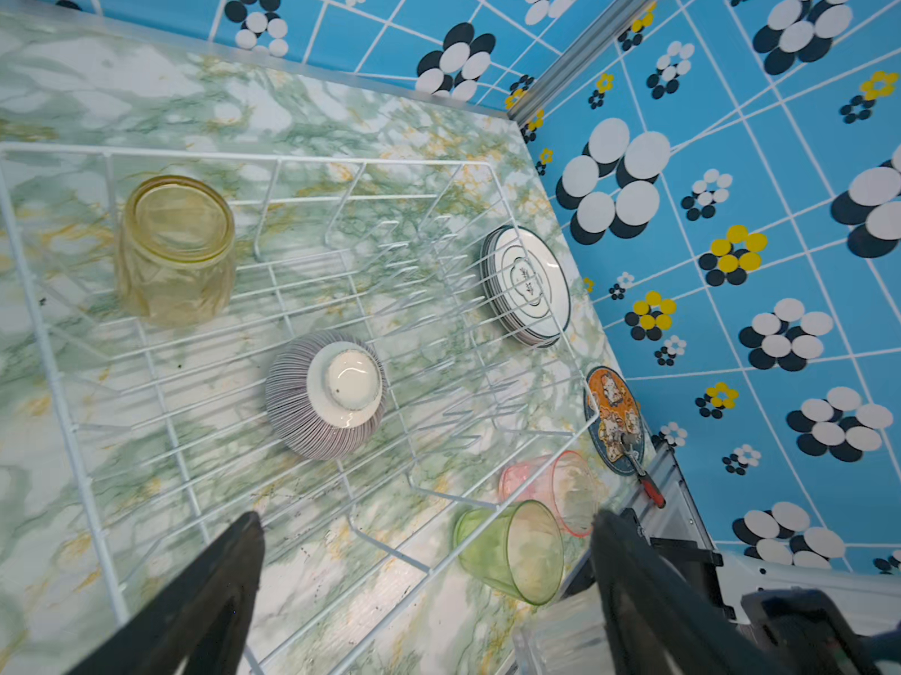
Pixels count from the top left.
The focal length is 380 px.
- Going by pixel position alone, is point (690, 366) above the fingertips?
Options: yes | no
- yes
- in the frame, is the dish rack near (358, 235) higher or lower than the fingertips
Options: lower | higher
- higher
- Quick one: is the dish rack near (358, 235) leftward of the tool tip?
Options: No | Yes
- Yes
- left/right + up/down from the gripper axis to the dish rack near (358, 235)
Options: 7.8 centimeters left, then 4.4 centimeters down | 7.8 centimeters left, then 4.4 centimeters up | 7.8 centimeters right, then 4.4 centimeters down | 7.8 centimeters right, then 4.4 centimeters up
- 7.8 centimeters left, then 4.4 centimeters down
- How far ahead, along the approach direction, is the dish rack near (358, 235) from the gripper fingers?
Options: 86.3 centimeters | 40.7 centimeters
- 40.7 centimeters
